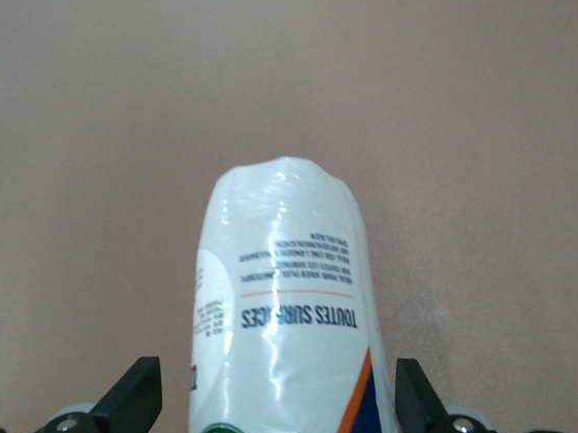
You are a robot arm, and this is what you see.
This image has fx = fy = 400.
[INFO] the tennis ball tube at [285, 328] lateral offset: right 0.5 centimeters
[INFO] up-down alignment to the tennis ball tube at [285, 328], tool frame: up 3.4 centimeters
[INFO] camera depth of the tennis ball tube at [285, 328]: 12.9 centimeters
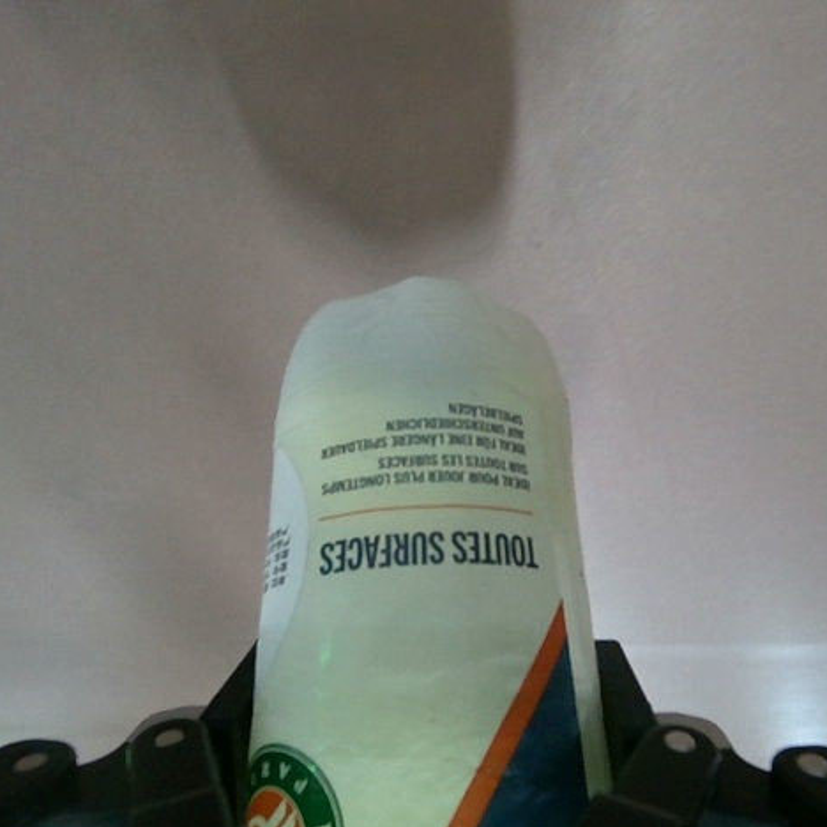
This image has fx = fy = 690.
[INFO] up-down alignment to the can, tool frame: up 4.2 centimeters
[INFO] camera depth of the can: 12.0 centimeters
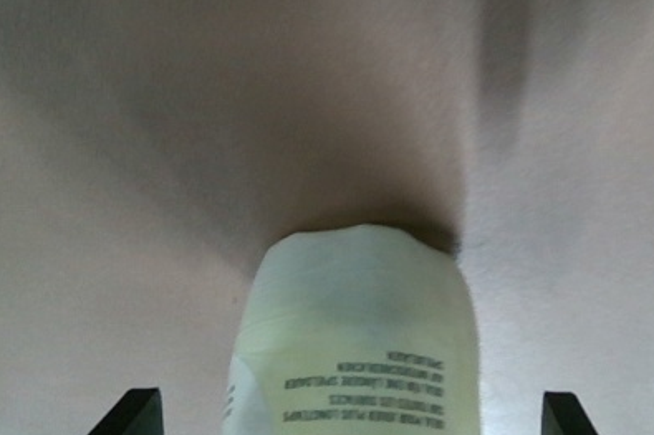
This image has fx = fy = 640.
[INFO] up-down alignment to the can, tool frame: up 1.2 centimeters
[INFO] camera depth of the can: 14.8 centimeters
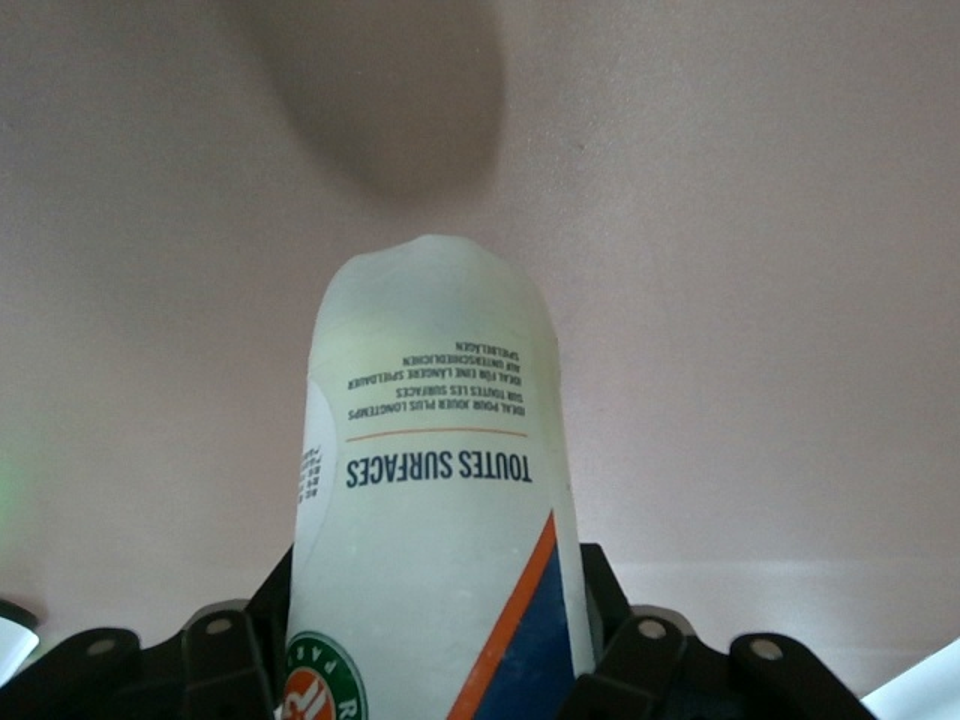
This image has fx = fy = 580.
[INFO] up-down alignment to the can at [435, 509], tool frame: up 3.7 centimeters
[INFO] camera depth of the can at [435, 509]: 11.8 centimeters
